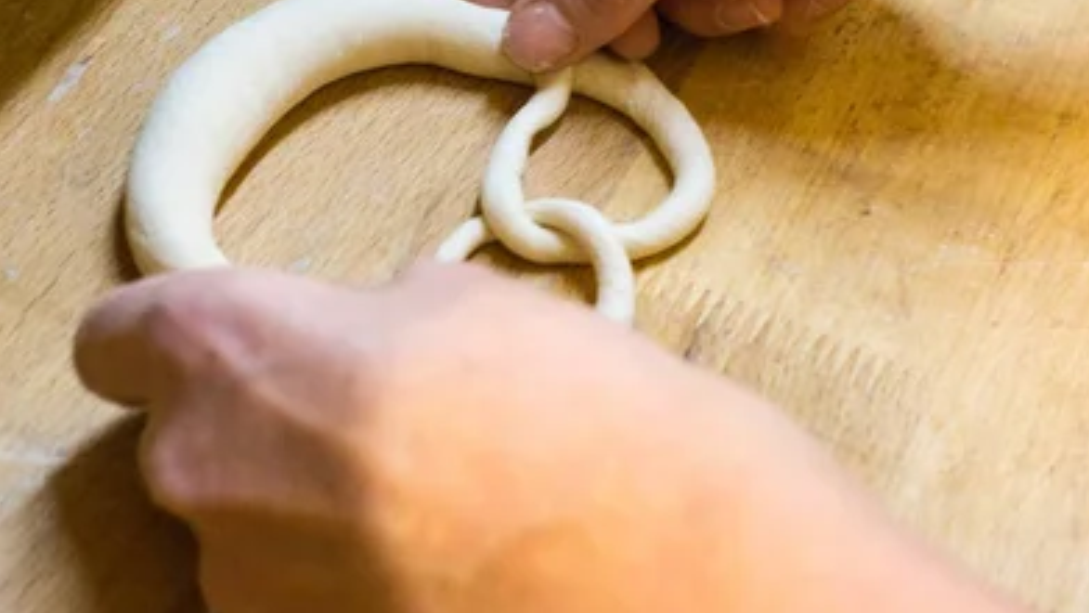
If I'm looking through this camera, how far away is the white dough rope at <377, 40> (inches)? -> About 28.2 in
